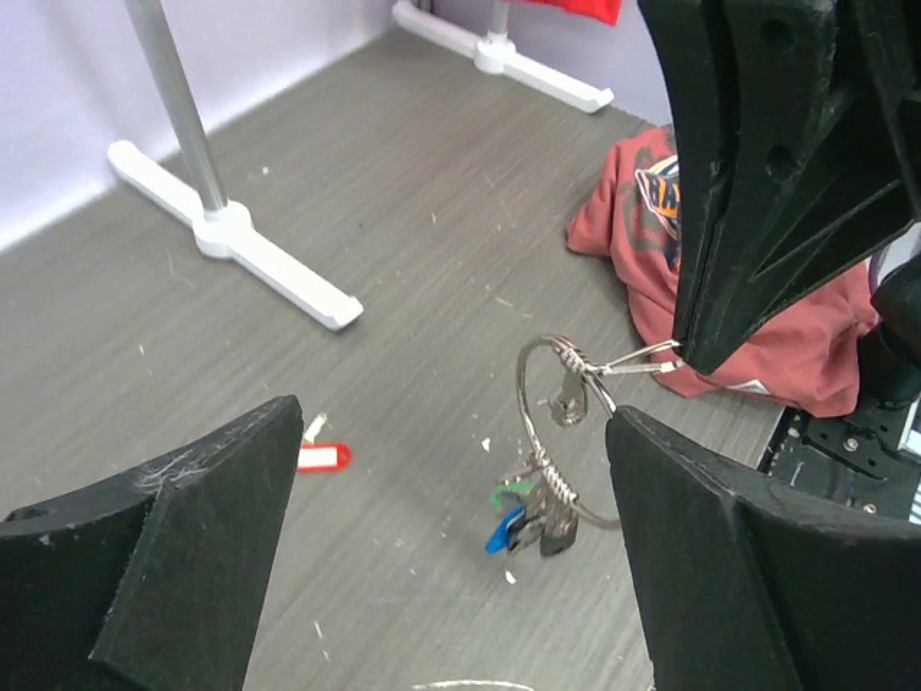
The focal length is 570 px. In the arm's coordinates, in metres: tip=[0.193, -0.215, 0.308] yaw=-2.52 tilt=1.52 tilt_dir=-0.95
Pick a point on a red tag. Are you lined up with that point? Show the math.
Red tag: pixel (318, 457)
Spot straight below the gripper: (445, 626)
Error right in the picture ≈ -0.105 m
Error up in the picture ≈ 0.122 m
Picture right, in the arm's axes = (cos(yaw), sin(yaw)) = (cos(-2.52), sin(-2.52)) = (-0.813, -0.582)
Picture up, in the arm's axes = (-sin(yaw), cos(yaw)) = (0.582, -0.813)
Move = error right × picture right + error up × picture up = -0.105 × (-0.813, -0.582) + 0.122 × (0.582, -0.813) = (0.156, -0.038) m
Goal = tip + move = (0.193, -0.215) + (0.156, -0.038) = (0.349, -0.253) m
Length of the move = √(0.156² + (-0.038)²) = 0.161 m
Lined up (within 0.02 m)? 0.161 ≥ 0.02, so no
